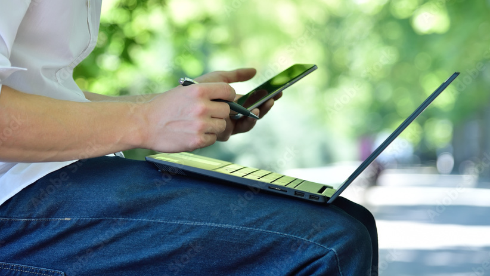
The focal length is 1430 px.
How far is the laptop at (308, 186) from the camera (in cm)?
174.0
